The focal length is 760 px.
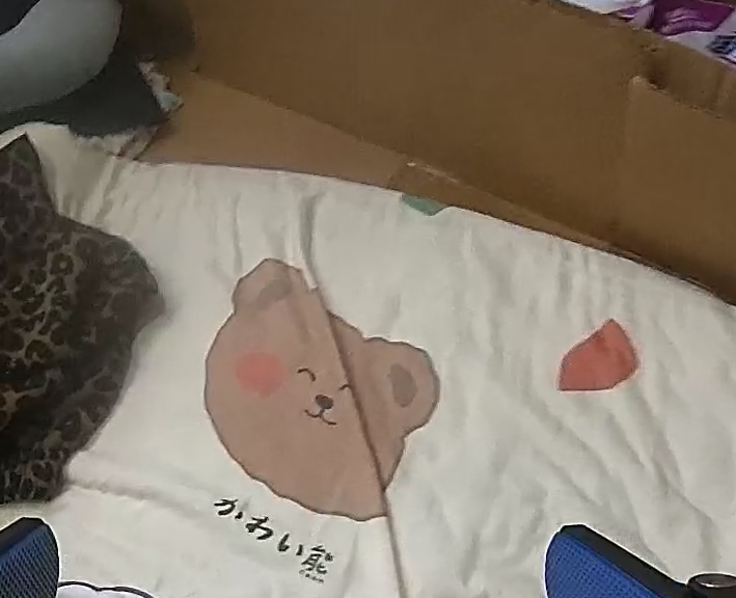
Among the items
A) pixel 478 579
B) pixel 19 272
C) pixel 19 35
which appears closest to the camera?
pixel 478 579

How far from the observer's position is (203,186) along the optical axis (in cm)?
72.3

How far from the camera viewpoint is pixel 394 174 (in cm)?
73.9

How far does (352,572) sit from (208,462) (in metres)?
0.14

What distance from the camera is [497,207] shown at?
705 millimetres

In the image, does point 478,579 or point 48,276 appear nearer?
point 478,579

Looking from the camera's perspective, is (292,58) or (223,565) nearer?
(223,565)

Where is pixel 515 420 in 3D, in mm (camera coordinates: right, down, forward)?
(112, 91, 569)

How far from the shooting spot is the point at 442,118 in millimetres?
690

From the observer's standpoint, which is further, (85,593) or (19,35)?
(19,35)

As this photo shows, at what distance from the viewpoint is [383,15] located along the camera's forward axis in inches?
25.17

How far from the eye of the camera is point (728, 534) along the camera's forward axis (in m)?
0.50

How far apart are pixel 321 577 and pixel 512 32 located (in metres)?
0.44

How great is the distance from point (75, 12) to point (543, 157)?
0.50 meters

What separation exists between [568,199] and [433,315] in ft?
0.55

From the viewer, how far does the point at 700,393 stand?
1.841ft

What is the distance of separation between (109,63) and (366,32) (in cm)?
30.7

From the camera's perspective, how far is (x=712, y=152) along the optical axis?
20.13 inches

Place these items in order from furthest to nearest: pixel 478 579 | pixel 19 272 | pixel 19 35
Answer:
pixel 19 35 > pixel 19 272 > pixel 478 579

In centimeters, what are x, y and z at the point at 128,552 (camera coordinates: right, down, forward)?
(-17.8, 18.9, 53.1)

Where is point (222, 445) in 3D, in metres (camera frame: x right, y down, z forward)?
(-0.112, 0.113, 0.576)

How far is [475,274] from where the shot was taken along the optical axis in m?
0.65

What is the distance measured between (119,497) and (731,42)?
589mm
